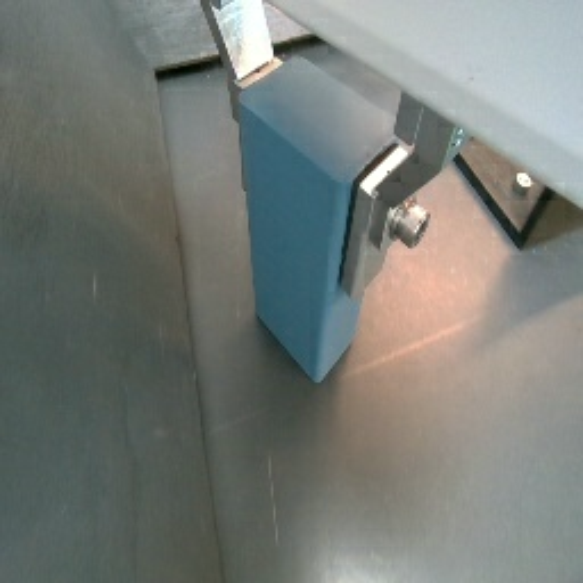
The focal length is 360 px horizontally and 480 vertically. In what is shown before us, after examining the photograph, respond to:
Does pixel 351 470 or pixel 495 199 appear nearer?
pixel 351 470

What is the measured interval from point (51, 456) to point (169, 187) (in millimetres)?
157

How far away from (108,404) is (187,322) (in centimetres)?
6.2

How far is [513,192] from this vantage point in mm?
241

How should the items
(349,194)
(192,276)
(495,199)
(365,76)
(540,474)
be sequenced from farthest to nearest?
(365,76), (495,199), (192,276), (540,474), (349,194)

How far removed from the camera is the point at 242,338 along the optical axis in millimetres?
198

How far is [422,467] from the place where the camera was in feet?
0.54

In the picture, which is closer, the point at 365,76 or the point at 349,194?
the point at 349,194

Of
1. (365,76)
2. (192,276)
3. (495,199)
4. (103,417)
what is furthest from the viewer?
(365,76)

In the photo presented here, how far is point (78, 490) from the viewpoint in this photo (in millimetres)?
114

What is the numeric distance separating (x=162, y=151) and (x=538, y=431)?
0.26m

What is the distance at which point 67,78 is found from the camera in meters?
0.21

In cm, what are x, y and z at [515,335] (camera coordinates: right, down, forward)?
(12.9, 1.8, 19.8)

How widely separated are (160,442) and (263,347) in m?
0.07

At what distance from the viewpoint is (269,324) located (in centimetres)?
19.5

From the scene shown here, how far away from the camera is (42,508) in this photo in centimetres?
10.4

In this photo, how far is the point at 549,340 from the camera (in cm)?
19.7

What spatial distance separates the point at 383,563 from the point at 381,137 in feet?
0.42

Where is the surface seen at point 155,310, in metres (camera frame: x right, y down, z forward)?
(-0.064, 0.006, 0.178)

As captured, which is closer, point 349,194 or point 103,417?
point 349,194

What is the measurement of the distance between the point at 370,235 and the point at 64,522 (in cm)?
11.5

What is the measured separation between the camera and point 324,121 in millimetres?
119

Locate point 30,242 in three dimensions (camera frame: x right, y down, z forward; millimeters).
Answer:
(-101, -15, 141)
